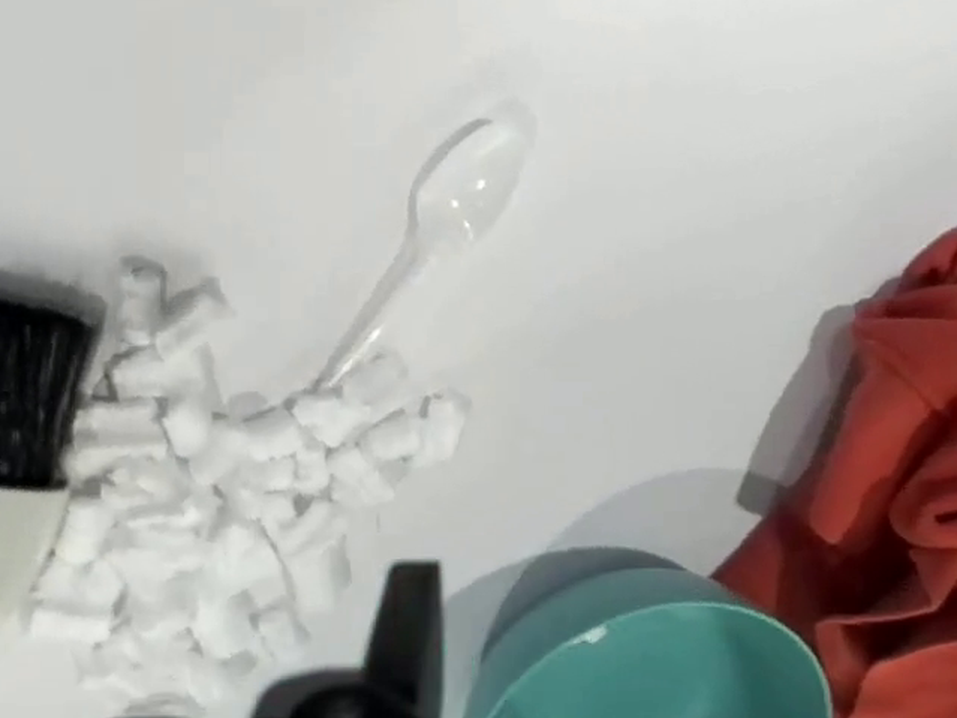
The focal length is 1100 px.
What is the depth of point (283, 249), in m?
0.399
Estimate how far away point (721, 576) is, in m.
0.540
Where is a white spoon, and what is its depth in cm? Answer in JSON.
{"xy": [469, 173], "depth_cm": 40.4}
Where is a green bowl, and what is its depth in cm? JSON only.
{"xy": [649, 687], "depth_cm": 55.2}
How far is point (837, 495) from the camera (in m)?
0.490
